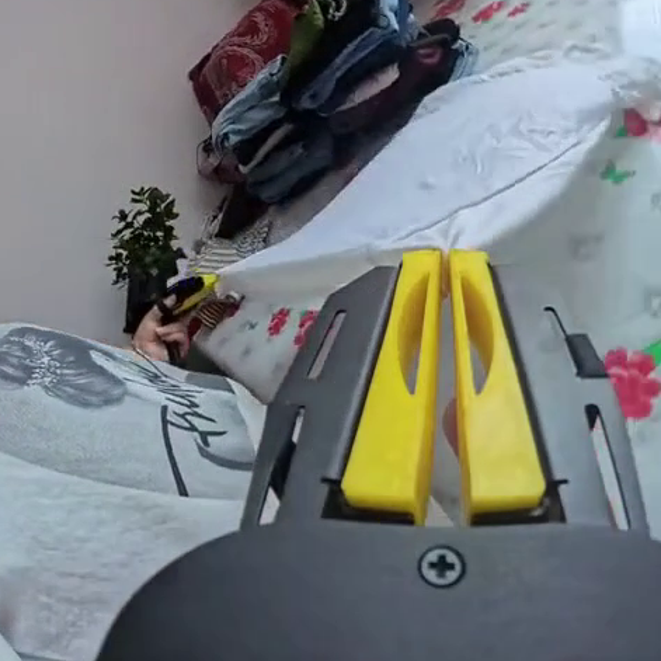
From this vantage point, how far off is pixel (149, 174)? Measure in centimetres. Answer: 161.1 cm from the camera.
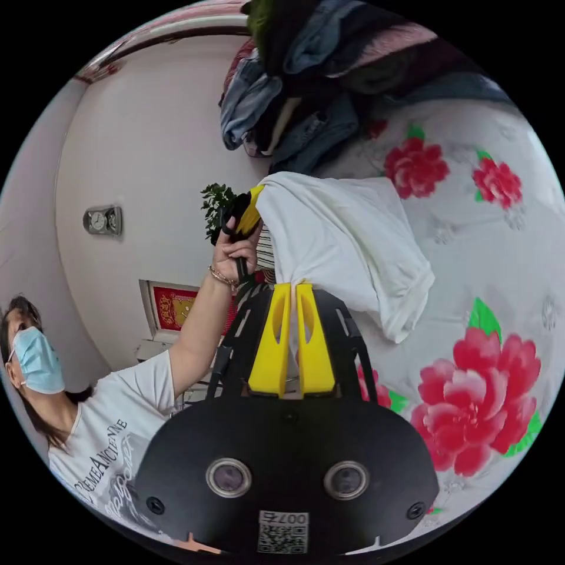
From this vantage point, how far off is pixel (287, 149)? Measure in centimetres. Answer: 35.1 cm from the camera.
